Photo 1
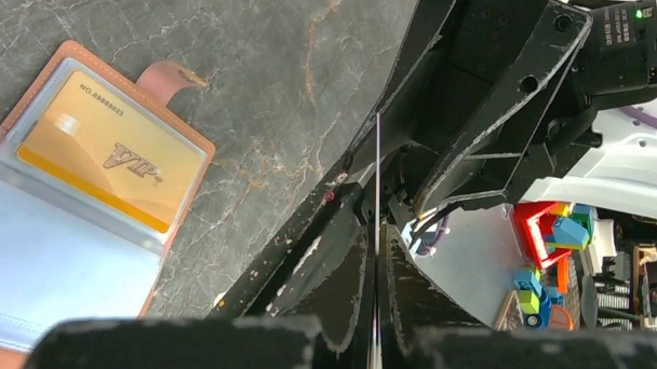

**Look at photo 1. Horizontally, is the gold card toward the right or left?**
Left

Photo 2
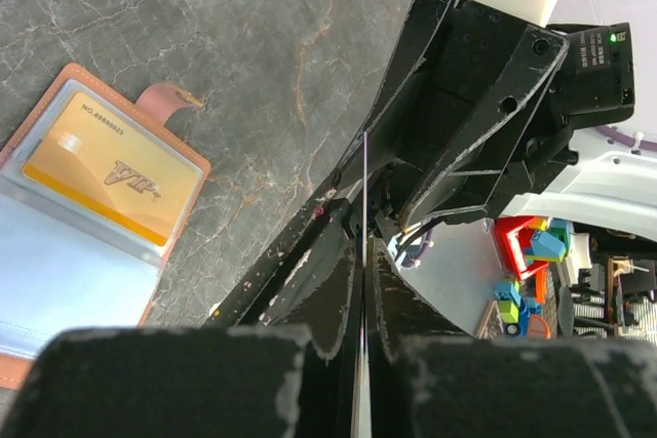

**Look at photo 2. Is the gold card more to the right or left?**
Left

